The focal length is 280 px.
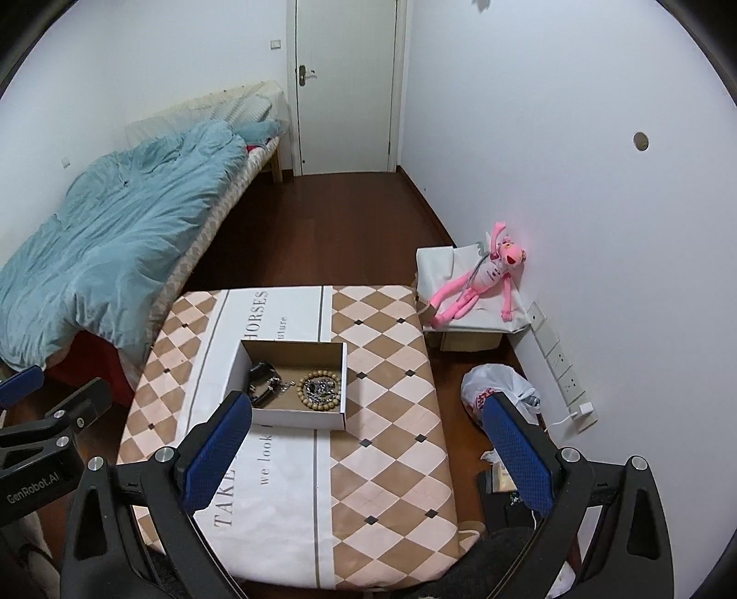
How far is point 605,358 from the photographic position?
0.514m

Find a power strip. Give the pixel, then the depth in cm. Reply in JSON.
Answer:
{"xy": [560, 364], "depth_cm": 69.3}

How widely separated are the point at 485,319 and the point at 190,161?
1.500 metres

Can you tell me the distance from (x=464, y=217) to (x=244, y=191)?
109.3 centimetres

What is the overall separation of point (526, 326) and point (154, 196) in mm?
1407

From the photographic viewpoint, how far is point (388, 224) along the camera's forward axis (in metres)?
1.727

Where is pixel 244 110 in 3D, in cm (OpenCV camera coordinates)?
(-95.2, -159.0, 165.0)

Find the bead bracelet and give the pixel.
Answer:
[321,390]

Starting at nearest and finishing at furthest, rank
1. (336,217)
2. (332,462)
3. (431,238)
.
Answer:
1. (332,462)
2. (431,238)
3. (336,217)

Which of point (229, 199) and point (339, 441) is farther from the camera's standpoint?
point (229, 199)

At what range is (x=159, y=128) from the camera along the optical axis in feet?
5.031

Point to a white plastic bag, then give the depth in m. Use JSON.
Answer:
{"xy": [492, 375], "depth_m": 0.839}

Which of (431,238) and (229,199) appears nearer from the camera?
(229,199)

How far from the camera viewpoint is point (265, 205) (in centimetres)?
190.1

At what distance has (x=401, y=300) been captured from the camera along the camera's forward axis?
60.4 cm

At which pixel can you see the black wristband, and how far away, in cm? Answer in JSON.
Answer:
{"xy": [260, 374], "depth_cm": 45.1}

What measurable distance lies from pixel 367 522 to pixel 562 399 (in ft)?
2.273

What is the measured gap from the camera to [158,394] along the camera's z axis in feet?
1.366

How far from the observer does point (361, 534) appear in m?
0.297

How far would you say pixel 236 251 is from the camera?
149.3 cm

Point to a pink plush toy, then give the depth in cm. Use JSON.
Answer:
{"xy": [479, 277], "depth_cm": 94.0}

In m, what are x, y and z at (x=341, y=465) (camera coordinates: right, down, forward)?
(-0.037, 0.220, 0.369)
